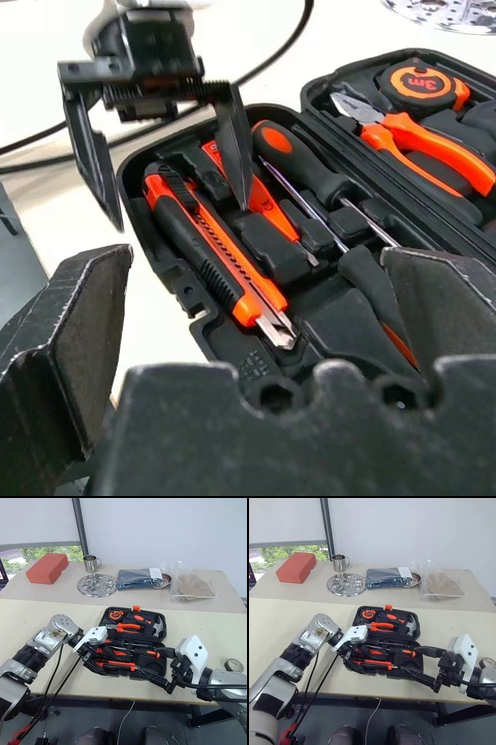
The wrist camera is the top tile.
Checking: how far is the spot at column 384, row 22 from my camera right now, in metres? About 0.438m.
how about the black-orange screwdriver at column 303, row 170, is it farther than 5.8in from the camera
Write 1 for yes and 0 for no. 1
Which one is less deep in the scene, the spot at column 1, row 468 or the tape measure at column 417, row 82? The spot at column 1, row 468.
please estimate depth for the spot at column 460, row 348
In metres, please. About 0.072m.
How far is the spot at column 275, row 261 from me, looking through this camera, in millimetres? About 223mm.
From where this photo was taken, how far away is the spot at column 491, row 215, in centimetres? About 24.6cm.
